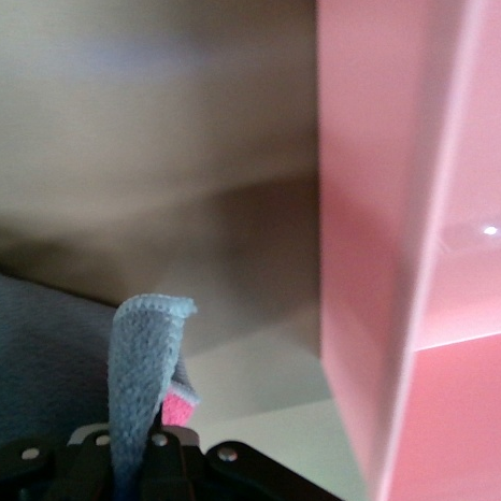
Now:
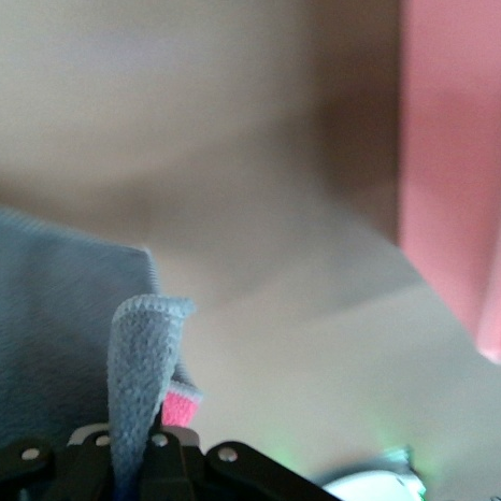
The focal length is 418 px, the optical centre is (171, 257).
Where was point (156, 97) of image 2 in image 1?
[27, 189]
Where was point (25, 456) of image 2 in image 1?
on the gripper
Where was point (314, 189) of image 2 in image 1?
[223, 297]
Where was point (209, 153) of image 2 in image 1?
[95, 251]
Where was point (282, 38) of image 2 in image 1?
[177, 140]
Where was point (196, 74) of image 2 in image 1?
[74, 170]
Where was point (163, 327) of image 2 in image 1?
moved
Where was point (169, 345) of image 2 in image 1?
moved
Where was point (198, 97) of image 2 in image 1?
[78, 193]
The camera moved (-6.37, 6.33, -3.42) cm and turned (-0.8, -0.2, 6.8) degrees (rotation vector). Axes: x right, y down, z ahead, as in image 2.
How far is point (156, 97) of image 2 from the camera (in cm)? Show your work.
Match in image 1: (27, 189)
Lens distortion: small
Corrected for the turn = (27, 189) rotated by (0.8, 0.2, -6.8) degrees = (21, 201)
Shift in x = 21 - 156 = -135 px
Pixels from centre = 21 - 171 = -150 px
Depth = (focal length * move right - pixels from centre * move ahead) / shift = (418 * (-6.37) - (-150) * (-3.42)) / (-135) = (-2662.66 - 513) / (-135) = -3175.66 / (-135) = 23.5 cm
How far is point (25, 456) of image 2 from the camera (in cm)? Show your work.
Match in image 1: it moves with the camera, so can't triangulate
Depth: about 10.7 cm
